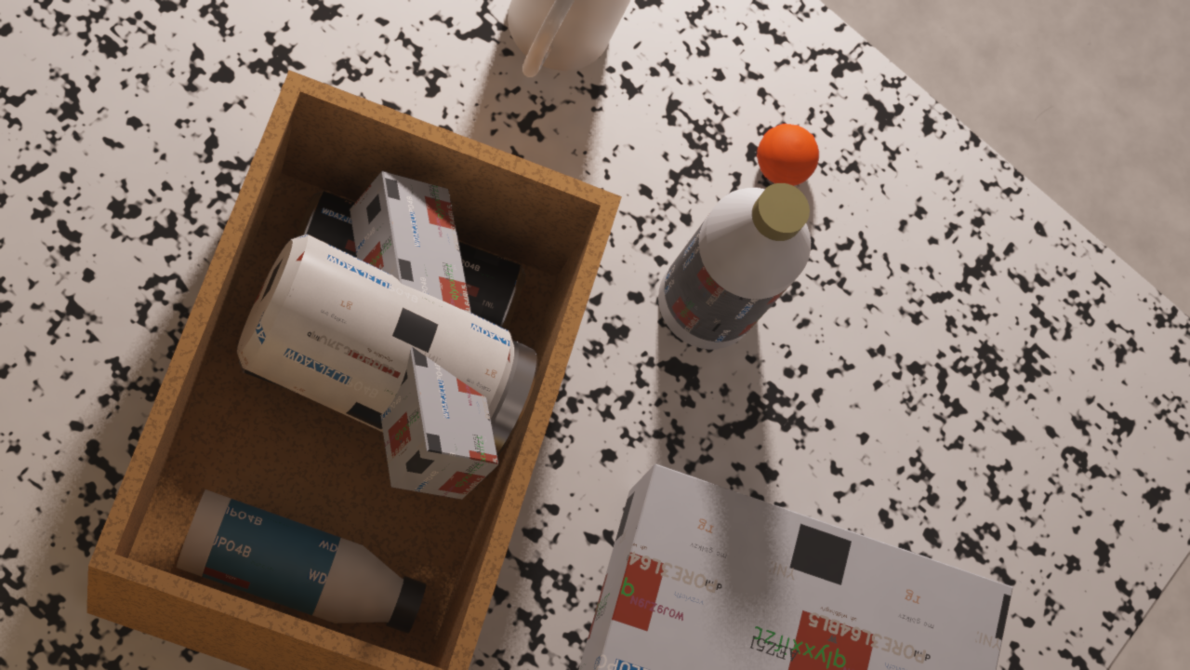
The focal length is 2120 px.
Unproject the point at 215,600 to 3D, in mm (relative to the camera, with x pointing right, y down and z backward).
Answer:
(-194, 135, -1082)

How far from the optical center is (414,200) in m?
1.194

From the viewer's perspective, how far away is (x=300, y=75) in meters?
1.187

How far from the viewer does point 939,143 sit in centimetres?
140.8

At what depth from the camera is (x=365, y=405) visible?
44.72 inches

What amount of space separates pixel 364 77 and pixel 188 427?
9.98 inches

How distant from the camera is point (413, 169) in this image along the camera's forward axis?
4.044 ft

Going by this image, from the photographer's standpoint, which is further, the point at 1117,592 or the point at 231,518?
the point at 1117,592

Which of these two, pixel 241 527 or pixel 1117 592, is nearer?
pixel 241 527

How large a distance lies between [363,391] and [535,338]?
18.9cm

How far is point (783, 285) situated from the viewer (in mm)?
1225

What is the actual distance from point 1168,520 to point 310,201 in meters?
0.579

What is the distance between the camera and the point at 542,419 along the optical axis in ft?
3.786

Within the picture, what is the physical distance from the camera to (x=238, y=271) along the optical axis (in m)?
1.231

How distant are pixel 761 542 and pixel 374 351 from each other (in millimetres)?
260

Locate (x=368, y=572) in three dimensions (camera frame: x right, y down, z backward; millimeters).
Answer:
(-126, 132, -1181)

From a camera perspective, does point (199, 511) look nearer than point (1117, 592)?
Yes
